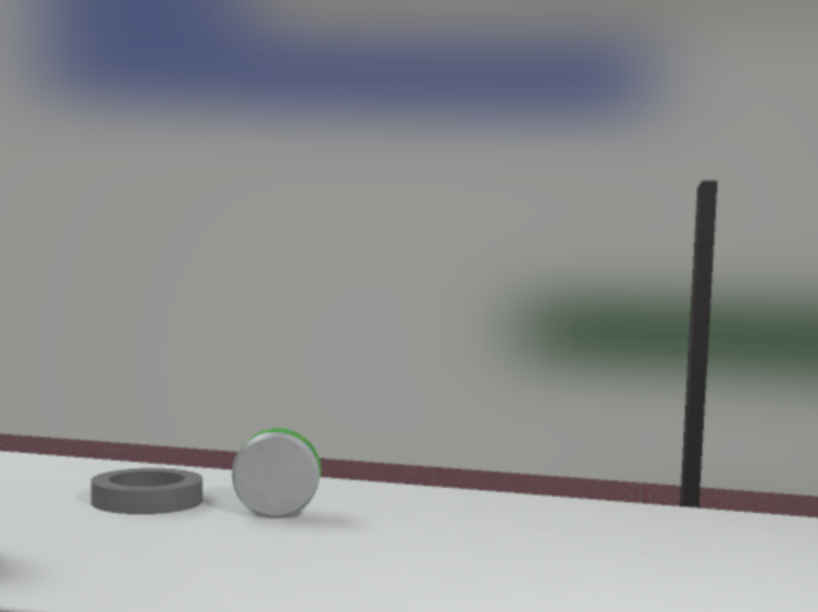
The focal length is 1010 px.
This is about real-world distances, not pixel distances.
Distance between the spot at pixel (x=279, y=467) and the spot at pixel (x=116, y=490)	0.16 m
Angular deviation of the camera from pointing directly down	88°
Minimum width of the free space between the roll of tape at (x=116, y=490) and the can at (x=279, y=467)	0.04 m
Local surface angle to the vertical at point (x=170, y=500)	0°
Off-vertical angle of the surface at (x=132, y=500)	0°
